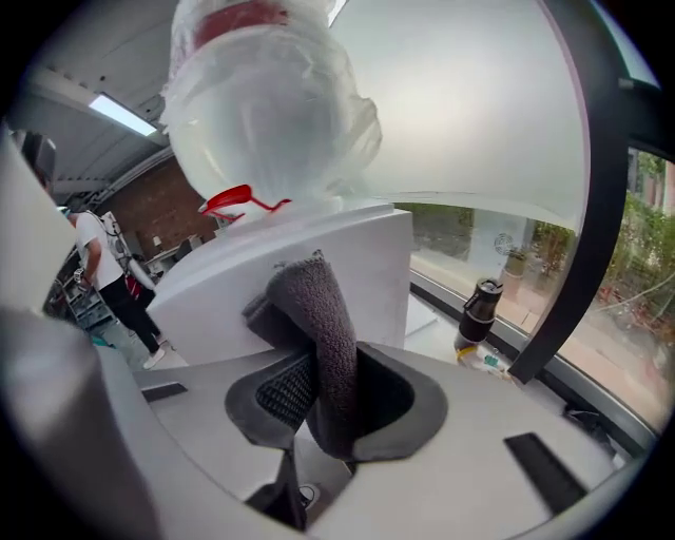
Distance (the surface at (455, 232), the surface at (375, 180)) = 0.453 m.
the surface at (239, 271) depth value = 0.112 m.
depth margin the surface at (455, 232) over the surface at (400, 330) = 0.313 m.
distance camera to the surface at (352, 340) = 0.094 m.
depth gap the surface at (276, 146) vs the surface at (334, 308) = 0.031 m.
camera-to-surface at (375, 180) distance = 0.747 m.
